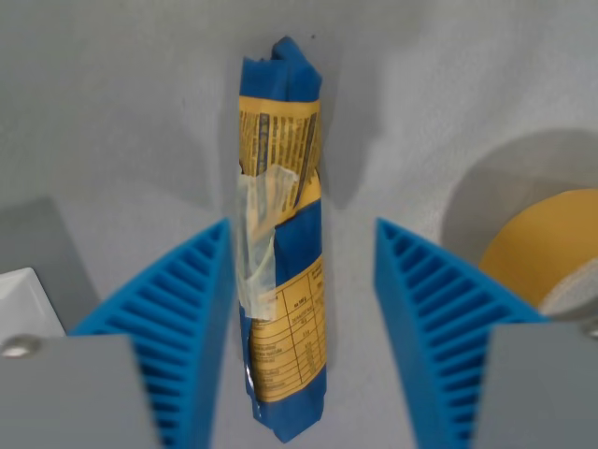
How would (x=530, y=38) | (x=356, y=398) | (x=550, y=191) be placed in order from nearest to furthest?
(x=530, y=38) < (x=550, y=191) < (x=356, y=398)

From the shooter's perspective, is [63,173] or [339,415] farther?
[339,415]

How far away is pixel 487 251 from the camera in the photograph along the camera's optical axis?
0.235 metres

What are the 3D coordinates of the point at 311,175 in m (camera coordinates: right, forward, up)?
(0.003, 0.205, 0.020)

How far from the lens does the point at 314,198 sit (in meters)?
0.213

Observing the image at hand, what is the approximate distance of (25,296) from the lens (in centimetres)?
22.8

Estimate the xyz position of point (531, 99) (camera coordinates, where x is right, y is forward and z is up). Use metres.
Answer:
(0.085, 0.212, 0.049)

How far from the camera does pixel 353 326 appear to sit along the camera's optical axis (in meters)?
0.249

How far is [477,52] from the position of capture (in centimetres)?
20.6

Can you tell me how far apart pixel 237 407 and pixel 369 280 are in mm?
89

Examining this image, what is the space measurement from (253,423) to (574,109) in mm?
193

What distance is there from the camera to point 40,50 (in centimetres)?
20.4

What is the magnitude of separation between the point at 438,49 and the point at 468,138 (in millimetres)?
36

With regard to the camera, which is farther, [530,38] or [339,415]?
[339,415]

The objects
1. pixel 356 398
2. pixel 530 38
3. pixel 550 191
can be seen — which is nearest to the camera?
pixel 530 38

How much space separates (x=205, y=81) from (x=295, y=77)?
1.93 inches

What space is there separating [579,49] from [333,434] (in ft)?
0.643

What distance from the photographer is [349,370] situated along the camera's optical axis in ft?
0.847

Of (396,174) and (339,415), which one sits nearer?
(396,174)

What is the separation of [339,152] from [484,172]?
0.058 meters

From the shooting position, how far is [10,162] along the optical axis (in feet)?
0.720

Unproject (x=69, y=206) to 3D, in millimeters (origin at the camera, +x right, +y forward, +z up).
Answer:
(-93, 227, 10)

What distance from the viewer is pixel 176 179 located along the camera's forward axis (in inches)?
8.76
